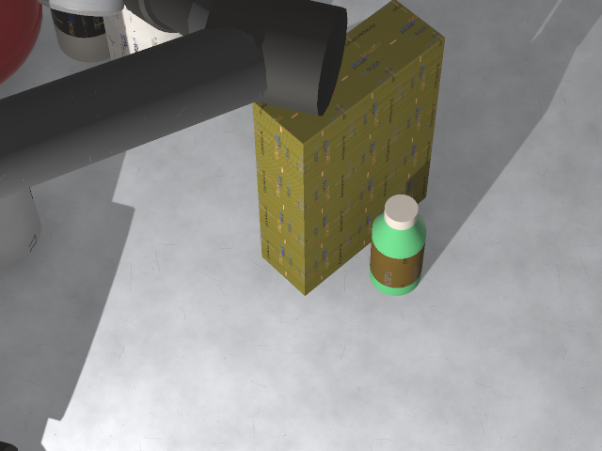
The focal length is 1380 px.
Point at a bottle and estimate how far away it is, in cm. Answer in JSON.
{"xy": [397, 247], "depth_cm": 124.5}
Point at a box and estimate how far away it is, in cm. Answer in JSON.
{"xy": [349, 148], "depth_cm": 117.6}
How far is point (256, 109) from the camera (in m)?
1.138
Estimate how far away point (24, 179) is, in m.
0.775
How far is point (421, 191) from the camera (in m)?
1.356
